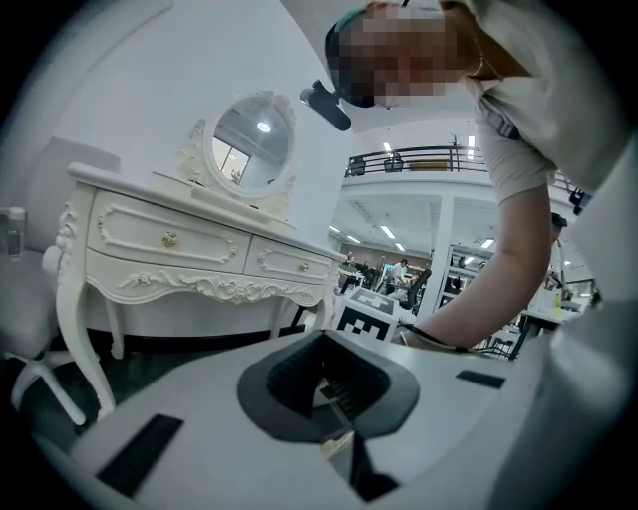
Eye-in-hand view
Camera-to-surface at column 302, row 159 range? Report lengths in centimeters. Tell me briefly.
Roughly 90.2 cm from the viewpoint.
Please determine how far apart the surface at column 274, row 260 and the surface at column 332, row 206 are. Report lengths in centimeters. Tell me briefly.
Around 93.1 cm.
Tell me the distance from the viewpoint to the surface at column 317, row 239. Report lengths in centimeters. Tell me briefly.
118.1 cm.
